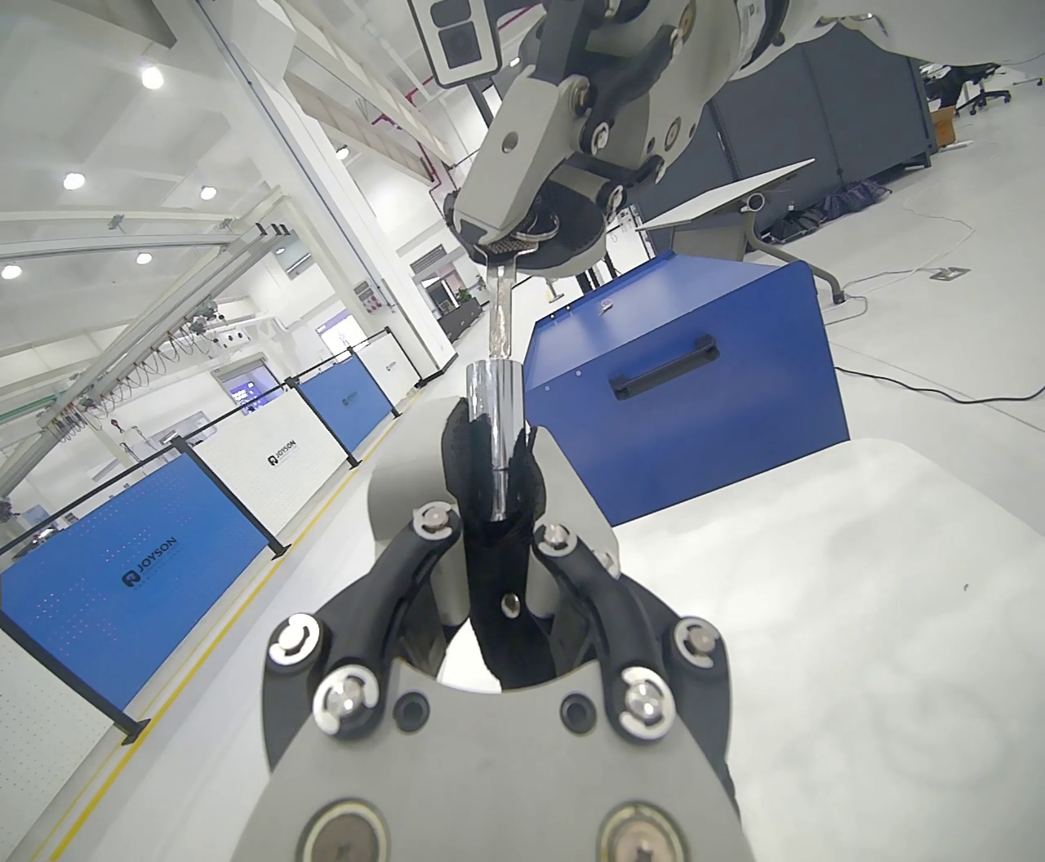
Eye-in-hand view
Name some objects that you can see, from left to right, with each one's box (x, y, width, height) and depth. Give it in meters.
blue barrier panel: [0, 455, 265, 251]; 2.104 m
white barrier panel: [194, 391, 152, 142]; 3.499 m
blue barrier panel: [300, 356, 91, 95]; 4.784 m
white barrier panel: [357, 335, 61, 70]; 5.990 m
dark gray cabinet: [438, 298, 43, 45]; 7.891 m
blue metal cabinet: [524, 252, 324, 273]; 0.524 m
dark gray cabinet: [633, 27, 303, 202]; 3.019 m

